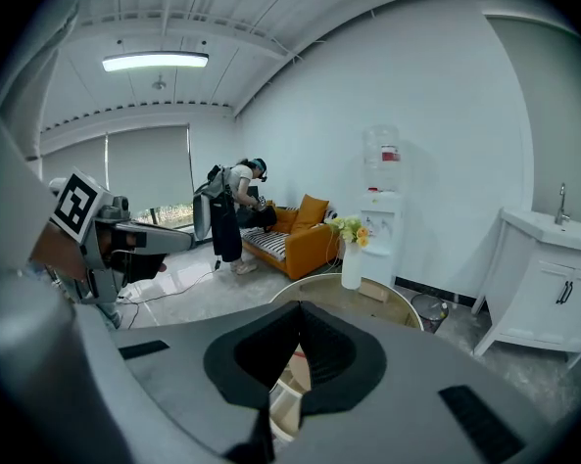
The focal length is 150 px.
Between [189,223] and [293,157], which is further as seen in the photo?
[189,223]

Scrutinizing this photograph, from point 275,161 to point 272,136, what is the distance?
393 millimetres

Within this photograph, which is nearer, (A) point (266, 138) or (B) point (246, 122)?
(A) point (266, 138)

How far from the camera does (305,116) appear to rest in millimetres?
1483

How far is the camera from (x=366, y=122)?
100.6 cm

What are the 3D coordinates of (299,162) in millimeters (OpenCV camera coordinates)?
(104, -877, 1752)

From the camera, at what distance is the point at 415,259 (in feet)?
3.217

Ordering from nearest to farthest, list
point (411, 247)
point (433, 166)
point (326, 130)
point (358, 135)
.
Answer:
1. point (433, 166)
2. point (411, 247)
3. point (358, 135)
4. point (326, 130)

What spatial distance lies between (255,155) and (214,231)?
1.833 m

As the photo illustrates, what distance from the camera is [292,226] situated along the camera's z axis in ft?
5.960

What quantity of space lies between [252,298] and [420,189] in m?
1.653

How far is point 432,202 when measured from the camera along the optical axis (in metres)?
0.800

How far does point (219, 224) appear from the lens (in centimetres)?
135.7

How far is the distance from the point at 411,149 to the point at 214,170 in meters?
1.741

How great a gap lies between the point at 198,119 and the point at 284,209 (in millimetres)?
2810

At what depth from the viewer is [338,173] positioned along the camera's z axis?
137.7cm

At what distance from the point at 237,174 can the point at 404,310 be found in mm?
1621

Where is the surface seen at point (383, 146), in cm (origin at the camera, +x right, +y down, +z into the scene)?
(59.4, -55.5, 77.5)

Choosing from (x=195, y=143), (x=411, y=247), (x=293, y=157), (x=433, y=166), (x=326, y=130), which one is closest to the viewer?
(x=433, y=166)

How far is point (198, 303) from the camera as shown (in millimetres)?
1206

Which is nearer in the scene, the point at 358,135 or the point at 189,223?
the point at 358,135

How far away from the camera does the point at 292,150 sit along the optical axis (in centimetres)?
179.2

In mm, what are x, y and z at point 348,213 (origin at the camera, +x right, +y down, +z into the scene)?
(574, -181, 1408)
